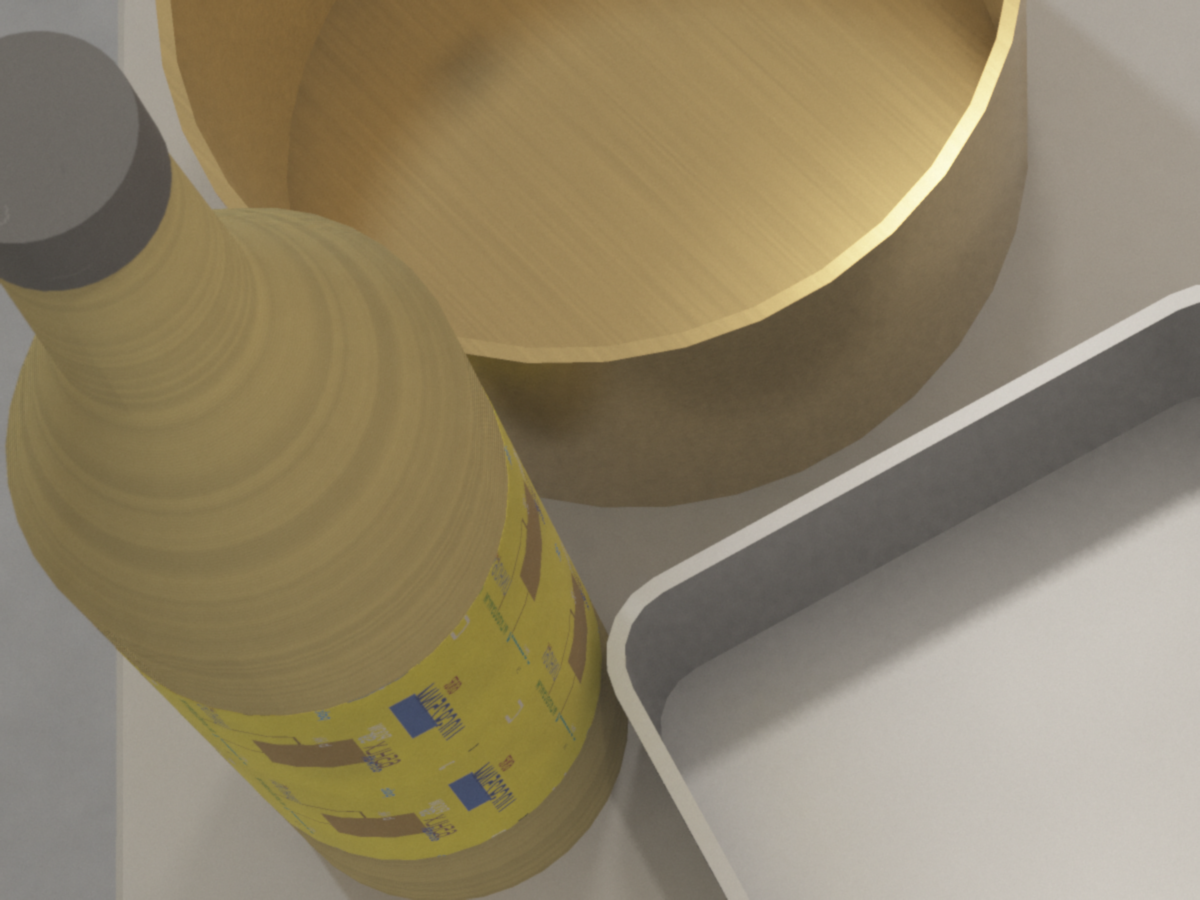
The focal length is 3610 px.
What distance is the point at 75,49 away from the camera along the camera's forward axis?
47.0 cm

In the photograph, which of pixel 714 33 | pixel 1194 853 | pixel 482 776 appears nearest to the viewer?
pixel 482 776

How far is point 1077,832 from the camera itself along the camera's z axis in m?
0.720

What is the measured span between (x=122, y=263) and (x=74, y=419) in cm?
5.9

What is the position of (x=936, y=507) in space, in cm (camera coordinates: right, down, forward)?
(6.8, 1.2, 72.8)

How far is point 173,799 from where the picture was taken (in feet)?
2.467

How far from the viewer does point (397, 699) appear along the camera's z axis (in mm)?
604

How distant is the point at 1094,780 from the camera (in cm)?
72.3

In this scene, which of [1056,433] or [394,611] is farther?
[1056,433]

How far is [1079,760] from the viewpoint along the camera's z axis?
72.4 centimetres

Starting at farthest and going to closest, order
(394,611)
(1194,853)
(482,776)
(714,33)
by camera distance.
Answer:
(714,33) → (1194,853) → (482,776) → (394,611)

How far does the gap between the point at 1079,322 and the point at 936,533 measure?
0.056 m

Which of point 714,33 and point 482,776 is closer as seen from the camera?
point 482,776

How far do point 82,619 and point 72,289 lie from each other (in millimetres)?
1278

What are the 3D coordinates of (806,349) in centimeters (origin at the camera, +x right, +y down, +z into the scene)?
(4.0, -1.9, 69.2)

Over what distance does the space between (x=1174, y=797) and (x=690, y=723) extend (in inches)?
3.89

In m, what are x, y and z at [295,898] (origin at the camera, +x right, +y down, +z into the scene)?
(-0.063, 0.092, 0.741)

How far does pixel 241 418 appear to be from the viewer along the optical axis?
1.730 ft

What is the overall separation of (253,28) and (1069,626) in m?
0.212

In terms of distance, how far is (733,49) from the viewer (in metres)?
0.785

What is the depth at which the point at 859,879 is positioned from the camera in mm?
723

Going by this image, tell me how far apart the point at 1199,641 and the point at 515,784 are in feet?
0.485
